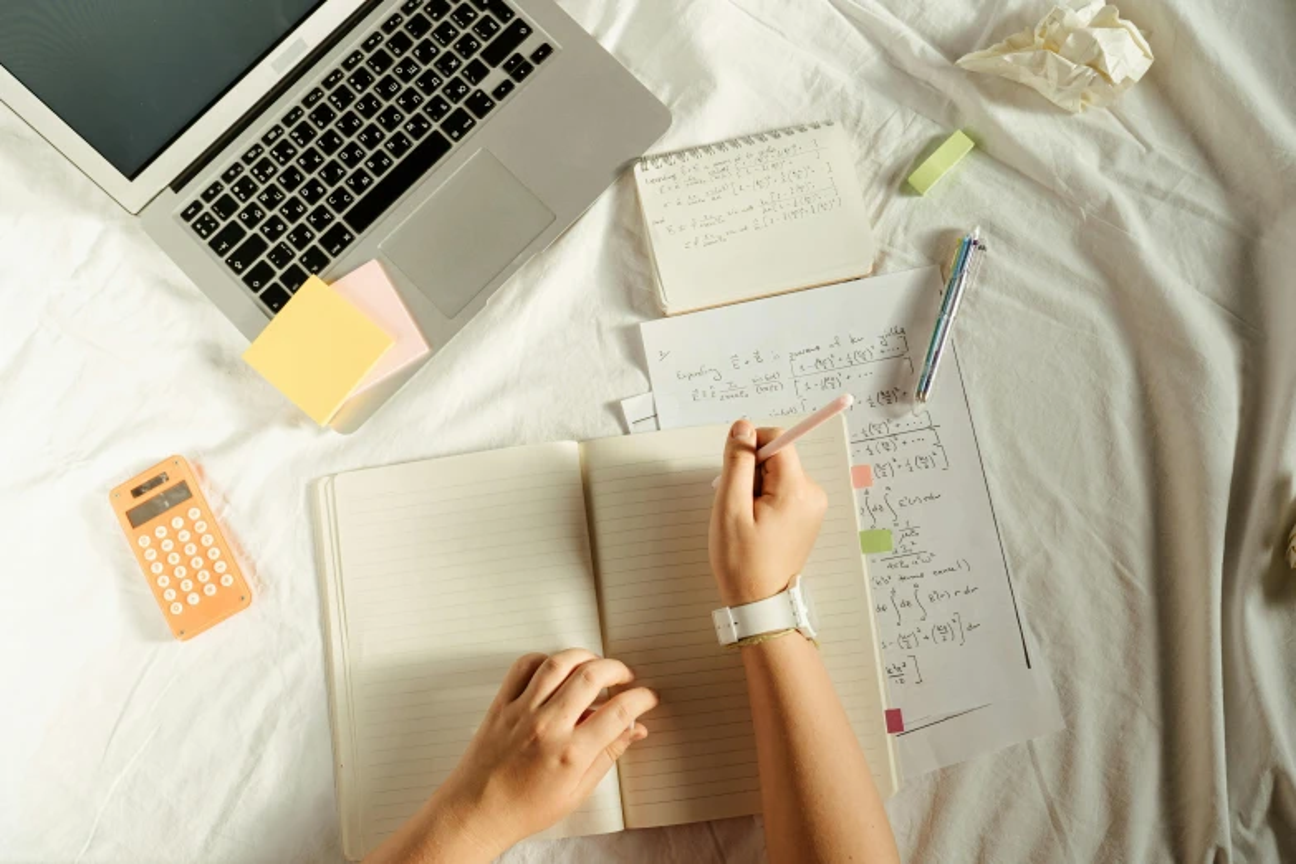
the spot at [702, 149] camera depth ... 89.2 centimetres.
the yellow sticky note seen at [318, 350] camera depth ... 84.1 centimetres.
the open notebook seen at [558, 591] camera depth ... 82.9 centimetres.
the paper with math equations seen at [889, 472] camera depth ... 84.2 centimetres.
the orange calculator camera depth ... 85.5 centimetres.
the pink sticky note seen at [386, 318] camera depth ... 85.4 centimetres.
